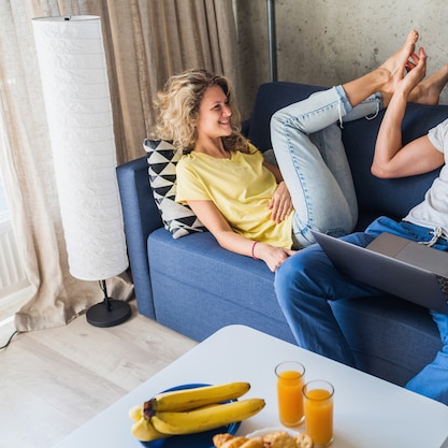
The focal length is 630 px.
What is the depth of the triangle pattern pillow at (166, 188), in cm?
233.6
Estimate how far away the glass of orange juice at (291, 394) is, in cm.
135.9
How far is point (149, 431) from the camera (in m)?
1.29
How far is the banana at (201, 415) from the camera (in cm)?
131.4
